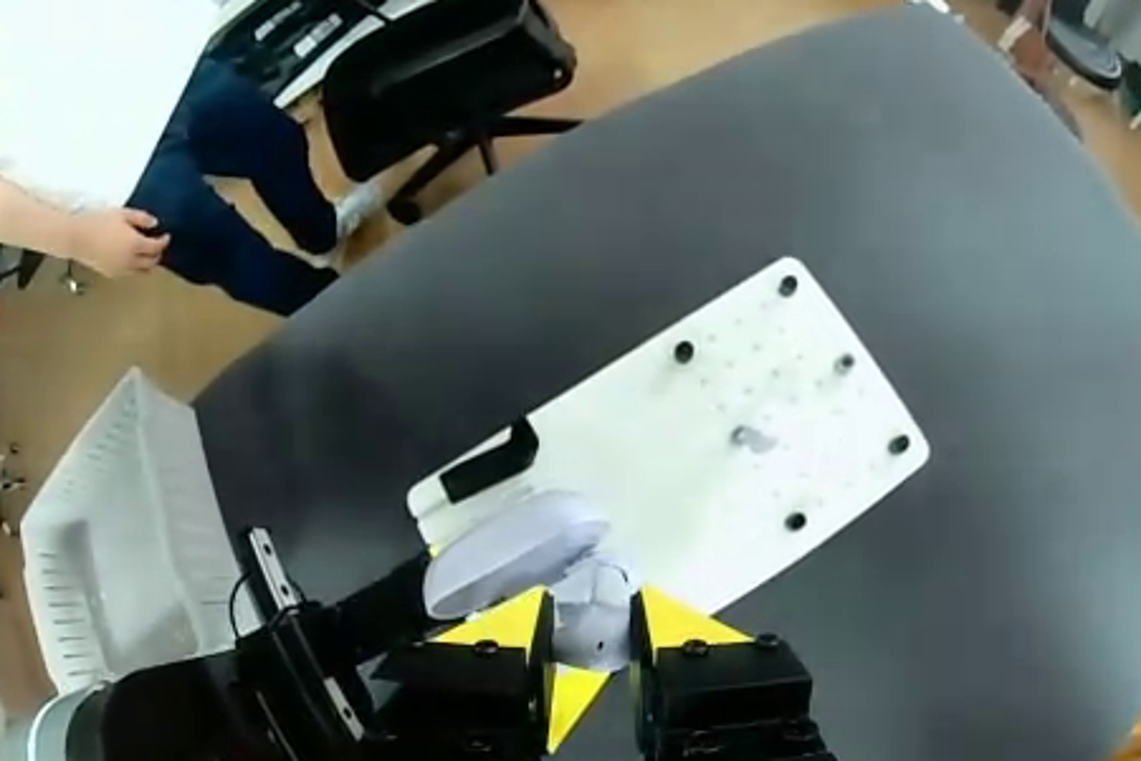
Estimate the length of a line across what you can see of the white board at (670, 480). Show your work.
Physical span: about 16.1 cm
Edges: (601, 369), (743, 596)
Apparent span = sqrt((743 - 601)^2 + (596 - 369)^2) = 268 px
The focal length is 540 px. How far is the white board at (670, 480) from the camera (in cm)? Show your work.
Distance from the camera = focal length * physical span / apparent span = 540 * 16.1 / 268 = 32.4 cm
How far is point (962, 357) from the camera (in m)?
0.304
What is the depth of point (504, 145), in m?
1.321
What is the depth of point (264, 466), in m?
0.359
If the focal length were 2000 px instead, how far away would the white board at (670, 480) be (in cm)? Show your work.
Distance from the camera = focal length * physical span / apparent span = 2000 * 16.1 / 268 = 120.1 cm
